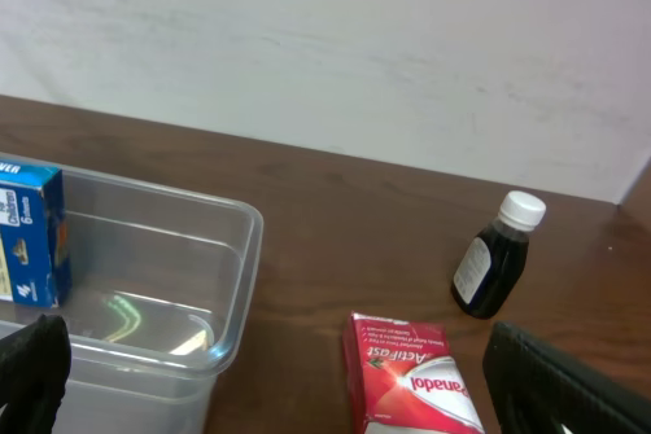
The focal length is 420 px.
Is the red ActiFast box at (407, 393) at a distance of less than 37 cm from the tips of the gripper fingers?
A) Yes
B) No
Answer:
A
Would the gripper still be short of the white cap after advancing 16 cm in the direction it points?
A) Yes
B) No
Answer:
A
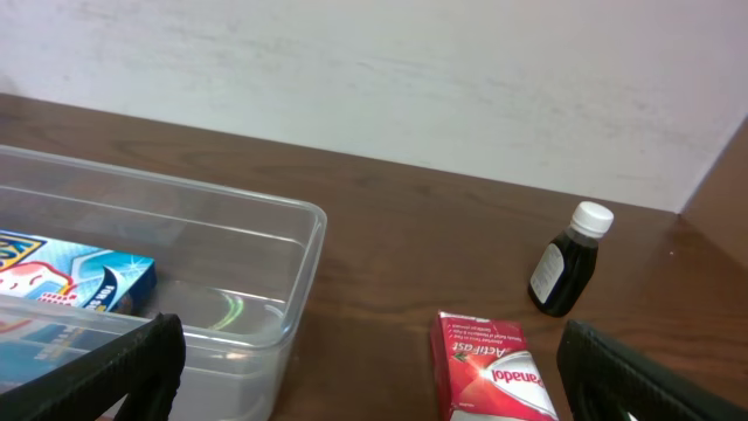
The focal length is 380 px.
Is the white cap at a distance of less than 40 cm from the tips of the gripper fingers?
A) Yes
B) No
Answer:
A
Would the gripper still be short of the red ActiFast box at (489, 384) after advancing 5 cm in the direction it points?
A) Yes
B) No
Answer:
A
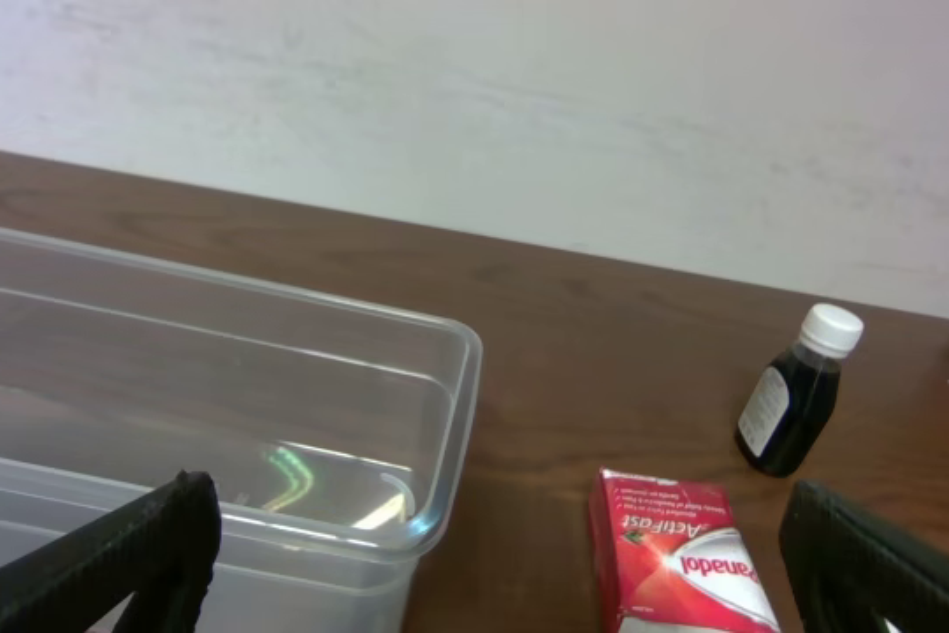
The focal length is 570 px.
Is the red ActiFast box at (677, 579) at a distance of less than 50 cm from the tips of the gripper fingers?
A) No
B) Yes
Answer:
B
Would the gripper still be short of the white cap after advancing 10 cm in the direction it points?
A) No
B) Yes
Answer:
B
